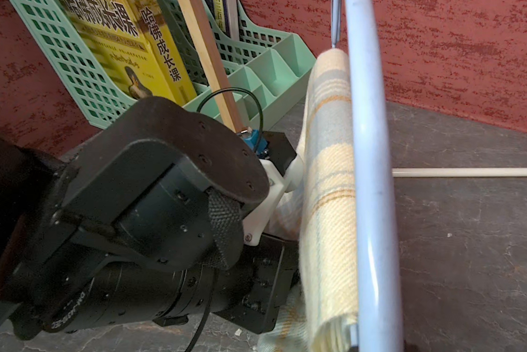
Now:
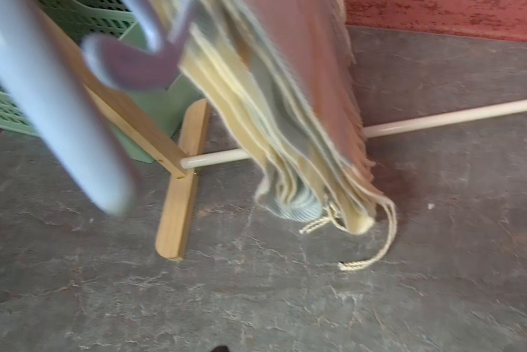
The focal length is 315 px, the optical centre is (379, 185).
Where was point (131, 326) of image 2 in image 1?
hidden
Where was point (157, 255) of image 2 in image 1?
hidden
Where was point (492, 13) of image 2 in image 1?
[501, 109]
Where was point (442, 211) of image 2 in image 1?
[458, 240]
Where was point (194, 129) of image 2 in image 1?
hidden
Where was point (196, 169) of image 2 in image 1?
hidden
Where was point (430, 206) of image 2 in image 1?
[449, 235]
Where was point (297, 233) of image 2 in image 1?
hidden
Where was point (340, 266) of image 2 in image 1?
hidden
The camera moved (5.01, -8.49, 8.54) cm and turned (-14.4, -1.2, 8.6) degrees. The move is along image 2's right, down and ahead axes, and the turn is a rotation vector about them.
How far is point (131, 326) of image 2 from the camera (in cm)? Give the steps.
Match in image 1: hidden, so can't triangulate
Depth: about 32.2 cm
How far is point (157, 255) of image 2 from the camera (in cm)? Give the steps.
Match in image 1: hidden, so can't triangulate
Depth: about 35.7 cm
